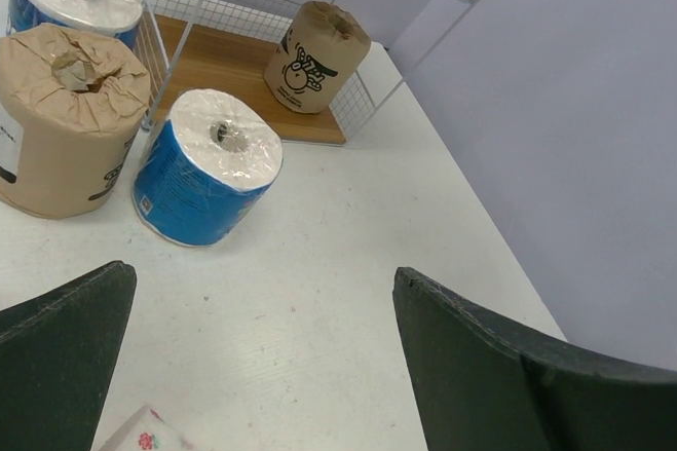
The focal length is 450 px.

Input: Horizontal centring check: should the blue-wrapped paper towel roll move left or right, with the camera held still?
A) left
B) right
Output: B)
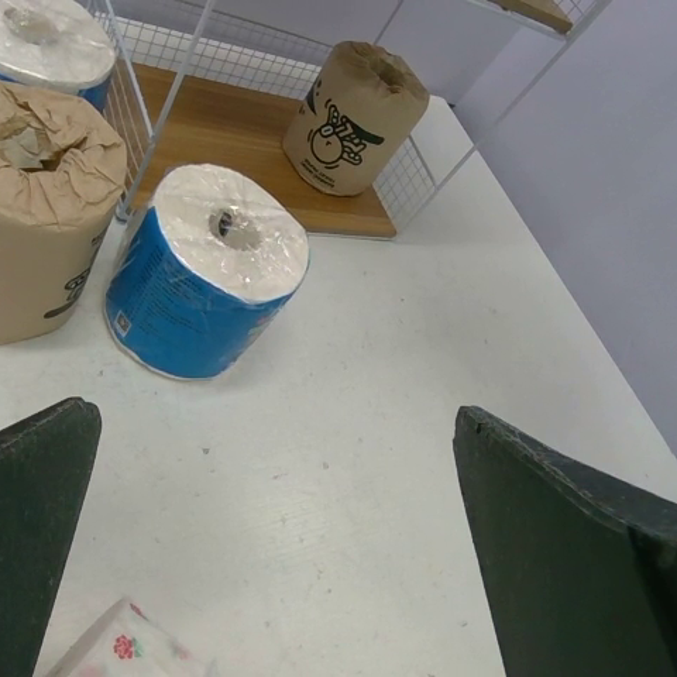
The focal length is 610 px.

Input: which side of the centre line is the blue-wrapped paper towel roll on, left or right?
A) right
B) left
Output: B)
